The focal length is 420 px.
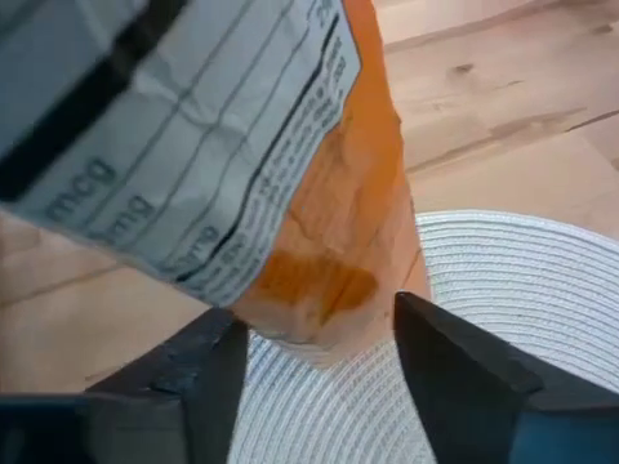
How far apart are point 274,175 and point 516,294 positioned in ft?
0.735

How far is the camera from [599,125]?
1.051 feet

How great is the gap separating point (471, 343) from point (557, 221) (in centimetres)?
24.1

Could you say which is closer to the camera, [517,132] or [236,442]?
[236,442]

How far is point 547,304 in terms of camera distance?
0.248 metres

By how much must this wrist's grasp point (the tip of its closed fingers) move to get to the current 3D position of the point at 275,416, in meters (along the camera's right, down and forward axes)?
(-0.021, 0.074, 0.101)

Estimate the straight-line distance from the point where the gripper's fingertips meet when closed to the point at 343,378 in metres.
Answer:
0.128

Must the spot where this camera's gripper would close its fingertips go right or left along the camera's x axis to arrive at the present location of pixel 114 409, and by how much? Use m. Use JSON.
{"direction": "left", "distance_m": 0.022}

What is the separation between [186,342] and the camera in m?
0.074

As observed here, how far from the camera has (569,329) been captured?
24.2cm

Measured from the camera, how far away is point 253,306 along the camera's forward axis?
0.284 ft

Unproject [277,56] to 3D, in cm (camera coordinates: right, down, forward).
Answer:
(-0.5, -2.6, 6.2)

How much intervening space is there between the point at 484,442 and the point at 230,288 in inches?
1.95

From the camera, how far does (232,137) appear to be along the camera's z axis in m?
0.061

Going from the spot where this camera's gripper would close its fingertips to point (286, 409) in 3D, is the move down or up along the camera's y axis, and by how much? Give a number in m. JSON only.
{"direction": "down", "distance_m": 0.071}

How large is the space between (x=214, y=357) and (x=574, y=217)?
28.2cm

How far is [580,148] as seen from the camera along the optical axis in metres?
0.308

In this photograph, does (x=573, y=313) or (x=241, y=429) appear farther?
(x=573, y=313)

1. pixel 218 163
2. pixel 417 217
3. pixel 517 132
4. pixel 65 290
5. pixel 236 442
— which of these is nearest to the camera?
pixel 218 163

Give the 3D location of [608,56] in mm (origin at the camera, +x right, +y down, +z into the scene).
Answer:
(246, -146, 359)

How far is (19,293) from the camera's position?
0.757 ft

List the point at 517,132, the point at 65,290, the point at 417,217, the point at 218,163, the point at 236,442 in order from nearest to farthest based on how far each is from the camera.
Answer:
the point at 218,163
the point at 236,442
the point at 65,290
the point at 417,217
the point at 517,132

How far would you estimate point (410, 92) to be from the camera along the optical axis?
1.075 feet

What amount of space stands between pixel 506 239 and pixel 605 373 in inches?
3.47

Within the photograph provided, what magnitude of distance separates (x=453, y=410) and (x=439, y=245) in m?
0.195

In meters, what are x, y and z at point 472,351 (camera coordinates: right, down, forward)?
(0.028, 0.021, 0.073)

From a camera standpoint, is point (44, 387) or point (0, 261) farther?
point (0, 261)
